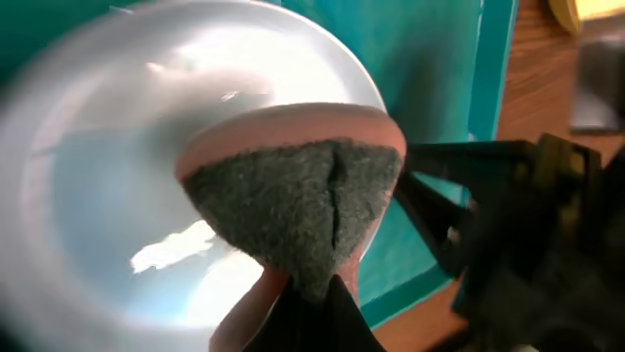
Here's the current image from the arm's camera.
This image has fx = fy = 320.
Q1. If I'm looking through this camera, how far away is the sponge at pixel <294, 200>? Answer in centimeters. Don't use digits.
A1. Nine centimetres.

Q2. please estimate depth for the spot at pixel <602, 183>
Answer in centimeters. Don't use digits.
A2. Fourteen centimetres.

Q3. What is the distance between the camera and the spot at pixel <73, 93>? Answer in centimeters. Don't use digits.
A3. Thirteen centimetres.

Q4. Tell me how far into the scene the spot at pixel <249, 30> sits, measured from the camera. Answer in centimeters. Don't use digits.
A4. Fifteen centimetres.

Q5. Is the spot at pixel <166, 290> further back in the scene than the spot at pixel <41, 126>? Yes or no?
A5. Yes.

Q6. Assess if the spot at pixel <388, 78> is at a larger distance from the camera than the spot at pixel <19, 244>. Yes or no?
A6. Yes.

